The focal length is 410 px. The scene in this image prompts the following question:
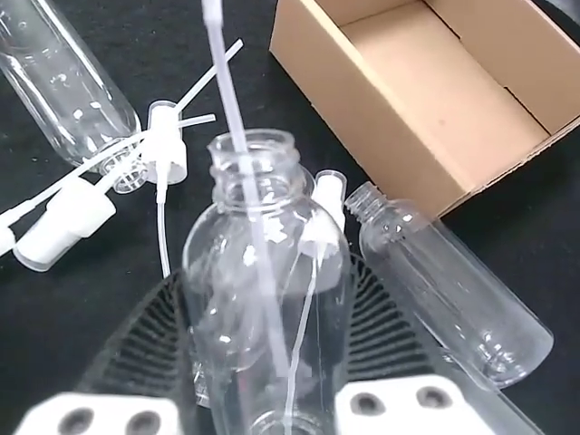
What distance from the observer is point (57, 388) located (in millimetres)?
165

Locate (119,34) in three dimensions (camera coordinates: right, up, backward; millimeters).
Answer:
(-100, 106, -248)

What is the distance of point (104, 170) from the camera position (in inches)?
7.90

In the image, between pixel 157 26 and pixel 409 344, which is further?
pixel 157 26

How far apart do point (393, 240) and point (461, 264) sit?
0.105 feet

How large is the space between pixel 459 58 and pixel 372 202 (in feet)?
0.547

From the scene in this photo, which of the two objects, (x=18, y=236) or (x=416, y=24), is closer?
(x=18, y=236)

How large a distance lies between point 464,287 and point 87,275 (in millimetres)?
170

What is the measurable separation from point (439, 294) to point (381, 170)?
7.5 centimetres

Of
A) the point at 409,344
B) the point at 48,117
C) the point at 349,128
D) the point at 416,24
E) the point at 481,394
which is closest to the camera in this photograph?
the point at 409,344

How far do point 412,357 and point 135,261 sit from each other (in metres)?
0.143

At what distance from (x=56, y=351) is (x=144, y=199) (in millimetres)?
78

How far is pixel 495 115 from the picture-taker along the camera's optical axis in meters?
0.285

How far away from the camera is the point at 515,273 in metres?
0.231

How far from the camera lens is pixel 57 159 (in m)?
0.210

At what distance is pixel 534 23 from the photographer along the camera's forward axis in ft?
0.898

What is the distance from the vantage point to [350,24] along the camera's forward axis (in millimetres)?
296

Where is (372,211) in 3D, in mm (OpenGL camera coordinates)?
(43, 0, -207)

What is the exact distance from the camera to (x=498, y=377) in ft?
0.571

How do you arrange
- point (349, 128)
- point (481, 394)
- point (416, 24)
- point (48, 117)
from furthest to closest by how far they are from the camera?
point (416, 24), point (349, 128), point (48, 117), point (481, 394)

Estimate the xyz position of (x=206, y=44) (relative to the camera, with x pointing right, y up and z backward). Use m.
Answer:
(-0.050, 0.105, -0.258)

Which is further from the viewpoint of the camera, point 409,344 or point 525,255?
point 525,255

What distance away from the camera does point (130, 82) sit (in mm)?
234
